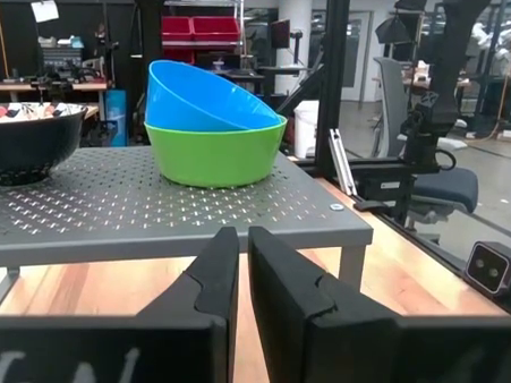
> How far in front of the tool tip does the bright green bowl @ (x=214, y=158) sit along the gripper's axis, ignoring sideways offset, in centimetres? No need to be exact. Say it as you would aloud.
Sixteen centimetres.
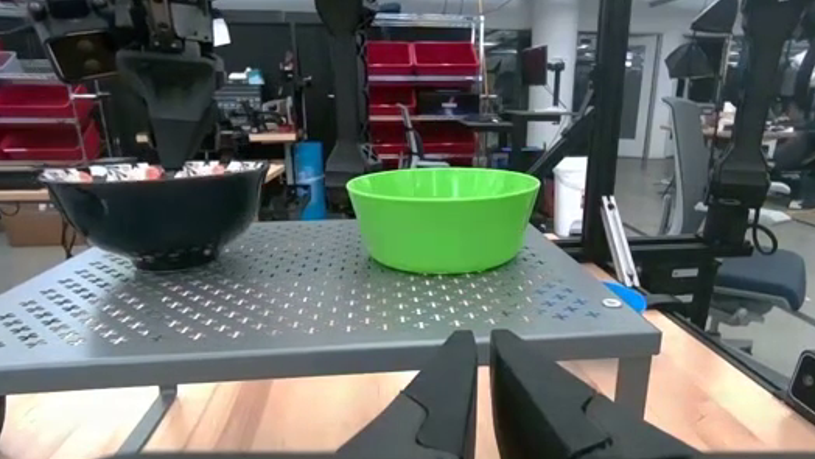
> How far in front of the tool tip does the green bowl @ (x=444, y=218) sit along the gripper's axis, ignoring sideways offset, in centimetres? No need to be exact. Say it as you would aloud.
Sixteen centimetres.
